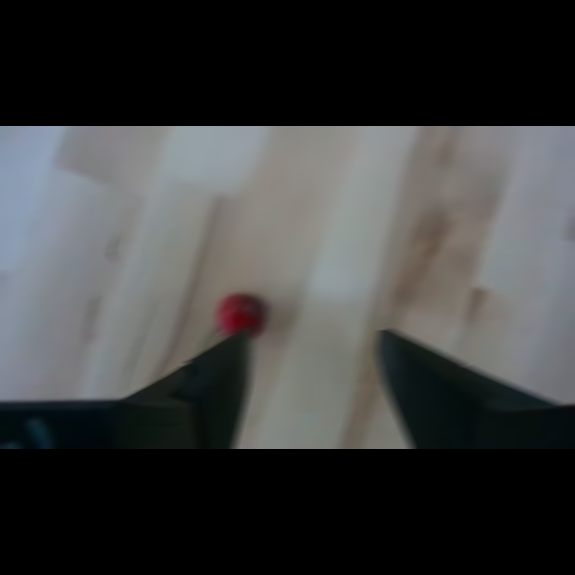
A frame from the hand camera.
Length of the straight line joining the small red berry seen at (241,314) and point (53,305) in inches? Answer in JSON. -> {"value_in": 3.6}
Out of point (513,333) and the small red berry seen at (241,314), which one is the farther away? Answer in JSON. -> {"value": "point (513,333)"}
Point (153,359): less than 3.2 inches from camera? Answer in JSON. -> {"value": false}
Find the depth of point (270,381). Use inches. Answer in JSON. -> {"value_in": 5.9}
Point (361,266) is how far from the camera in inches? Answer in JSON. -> {"value_in": 6.1}
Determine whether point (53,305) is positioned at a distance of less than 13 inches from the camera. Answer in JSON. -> {"value": true}
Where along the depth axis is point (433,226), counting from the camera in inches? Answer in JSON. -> {"value_in": 6.2}
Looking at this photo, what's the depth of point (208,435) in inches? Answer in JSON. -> {"value_in": 2.5}
